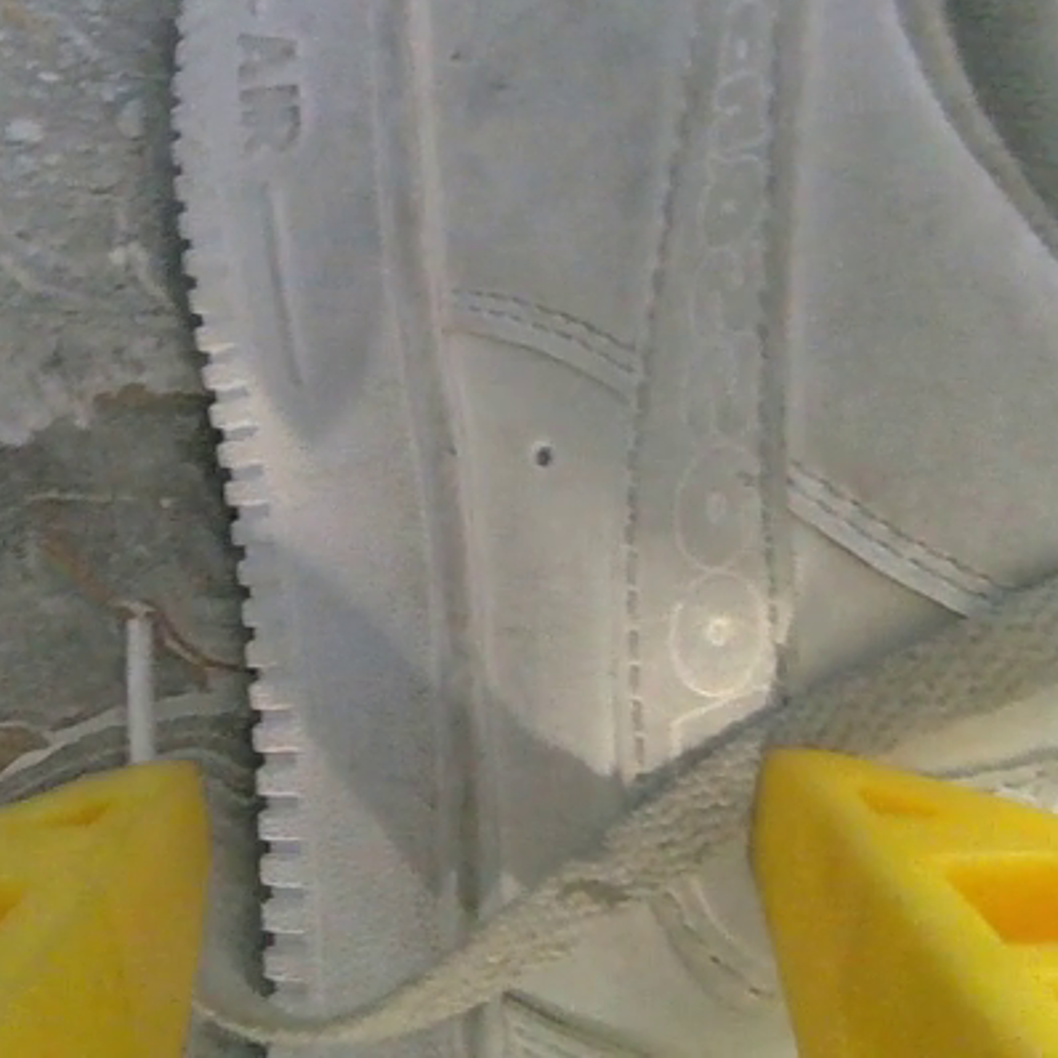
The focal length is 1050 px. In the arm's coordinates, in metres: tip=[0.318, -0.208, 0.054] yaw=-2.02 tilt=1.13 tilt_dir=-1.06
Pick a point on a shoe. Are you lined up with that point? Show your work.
Shoe: pixel (697, 315)
Spot straight below the gripper: (361, 817)
Gap right in the image ≈ -0.004 m
Gap up in the image ≈ 0.039 m
Image right, in the arm's axes = (cos(yaw), sin(yaw)) = (cos(-2.02), sin(-2.02)) = (-0.434, -0.901)
Image up, in the arm's axes = (-sin(yaw), cos(yaw)) = (0.901, -0.434)
Move = gap right · image right + gap up · image up = -0.004 · (-0.434, -0.901) + 0.039 · (0.901, -0.434) = (0.037, -0.013) m
New position = tip + move = (0.318, -0.208) + (0.037, -0.013) = (0.355, -0.221) m
Distance to move = √(0.037² + (-0.013)²) = 0.039 m
Lined up (within 0.02 m)? 0.039 ≥ 0.02, so no
